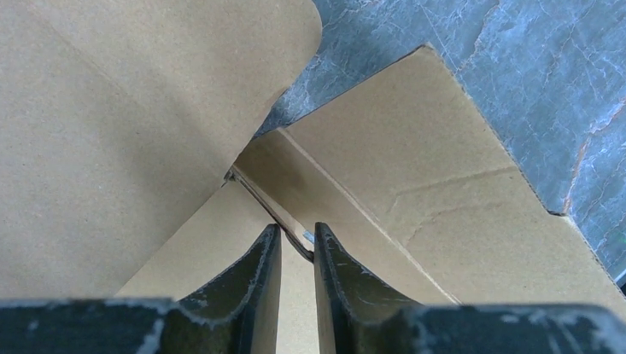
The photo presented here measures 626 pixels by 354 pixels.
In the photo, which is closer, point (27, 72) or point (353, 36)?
point (27, 72)

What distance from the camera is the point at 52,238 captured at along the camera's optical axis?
162 mm

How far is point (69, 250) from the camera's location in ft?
0.541

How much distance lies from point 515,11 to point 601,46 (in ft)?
0.244

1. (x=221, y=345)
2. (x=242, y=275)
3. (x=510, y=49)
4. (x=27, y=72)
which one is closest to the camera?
(x=221, y=345)

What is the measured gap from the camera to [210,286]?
83 millimetres

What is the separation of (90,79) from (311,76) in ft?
0.327

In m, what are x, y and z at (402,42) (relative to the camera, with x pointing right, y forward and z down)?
(0.048, 0.200, -0.072)

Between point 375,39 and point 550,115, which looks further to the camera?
point 550,115

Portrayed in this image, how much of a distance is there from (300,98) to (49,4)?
0.362 ft

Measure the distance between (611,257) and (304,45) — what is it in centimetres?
28.2

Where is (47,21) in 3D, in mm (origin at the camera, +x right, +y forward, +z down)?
(-104, 141, -61)

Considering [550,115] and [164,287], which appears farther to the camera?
[550,115]

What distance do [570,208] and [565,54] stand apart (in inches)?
4.13

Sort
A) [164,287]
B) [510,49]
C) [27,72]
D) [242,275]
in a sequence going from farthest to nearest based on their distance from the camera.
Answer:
[510,49] > [164,287] > [27,72] > [242,275]

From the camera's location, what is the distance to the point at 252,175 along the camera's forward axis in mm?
187

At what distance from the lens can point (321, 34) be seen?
186 millimetres

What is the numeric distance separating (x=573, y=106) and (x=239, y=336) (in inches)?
10.75

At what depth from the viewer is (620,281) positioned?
0.294 m

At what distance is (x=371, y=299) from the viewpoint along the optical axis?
74mm

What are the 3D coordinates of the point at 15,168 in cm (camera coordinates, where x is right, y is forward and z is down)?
(-12.7, 15.3, -0.4)

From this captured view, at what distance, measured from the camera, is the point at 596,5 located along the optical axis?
23.8cm

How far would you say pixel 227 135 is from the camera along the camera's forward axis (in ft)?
0.579
